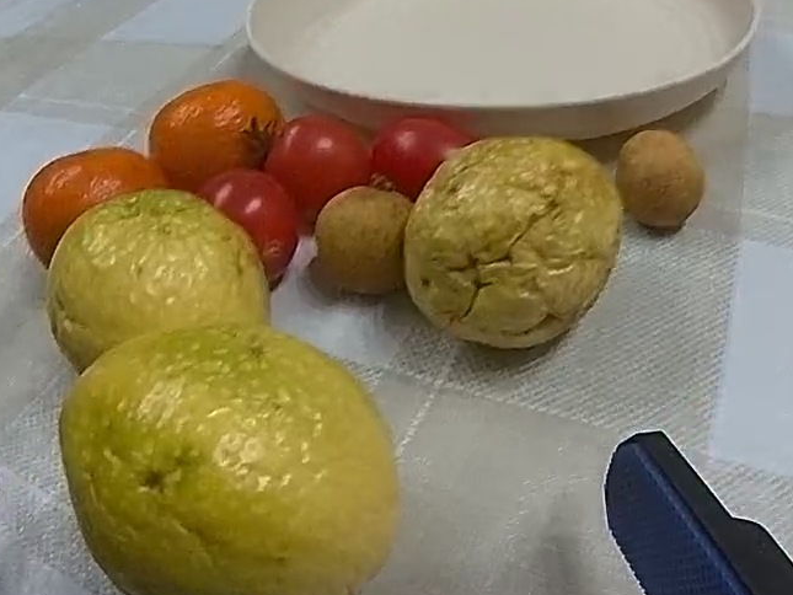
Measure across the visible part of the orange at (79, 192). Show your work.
True span ≈ 3.8 cm
Edge pixels: (25, 229), (139, 154)
Span in pixels = √((139 − 25)² + (229 − 154)²) = 136 px
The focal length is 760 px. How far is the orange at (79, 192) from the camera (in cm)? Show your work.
Depth = focal length × true span / span in pixels = 760 × 3.8 / 136 = 21.2 cm
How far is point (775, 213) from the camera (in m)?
0.188
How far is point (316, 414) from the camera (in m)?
0.111
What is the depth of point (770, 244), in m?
0.180
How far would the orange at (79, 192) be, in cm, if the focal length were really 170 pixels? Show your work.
Depth = focal length × true span / span in pixels = 170 × 3.8 / 136 = 4.8 cm
